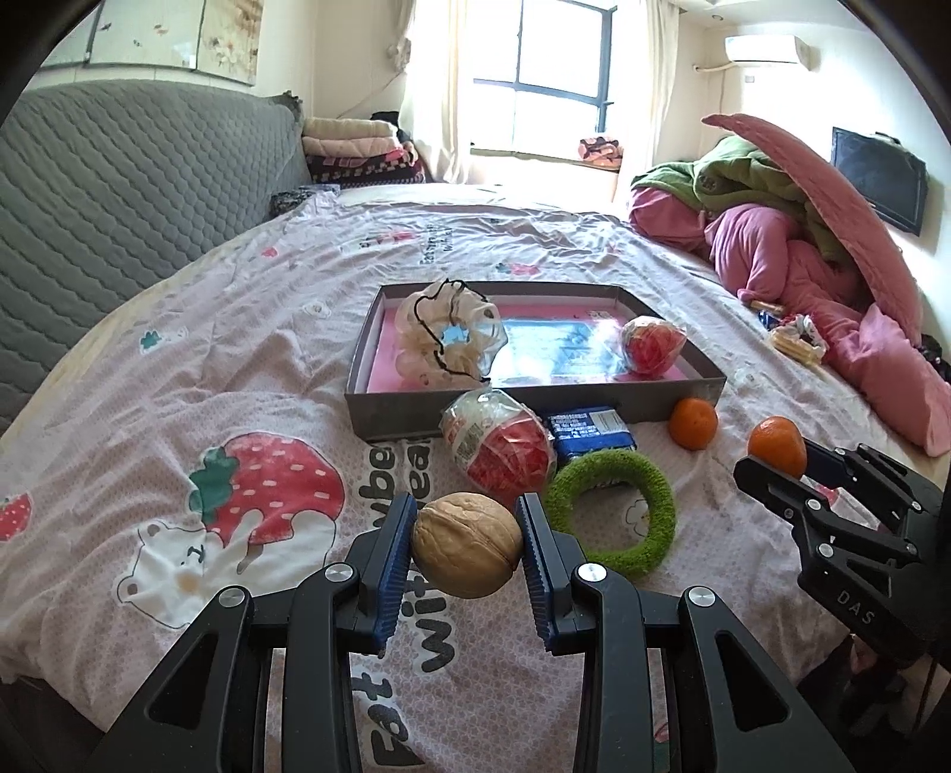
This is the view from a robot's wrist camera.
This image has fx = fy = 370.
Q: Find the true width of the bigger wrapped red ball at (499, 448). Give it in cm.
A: 4.8 centimetres
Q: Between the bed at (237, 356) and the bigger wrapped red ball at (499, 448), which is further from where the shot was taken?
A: the bed
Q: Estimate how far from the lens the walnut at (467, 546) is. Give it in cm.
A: 9.4 centimetres
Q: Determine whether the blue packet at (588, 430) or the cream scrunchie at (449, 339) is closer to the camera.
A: the blue packet
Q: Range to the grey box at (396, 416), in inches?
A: 9.3 inches
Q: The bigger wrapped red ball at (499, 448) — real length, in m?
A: 0.068 metres
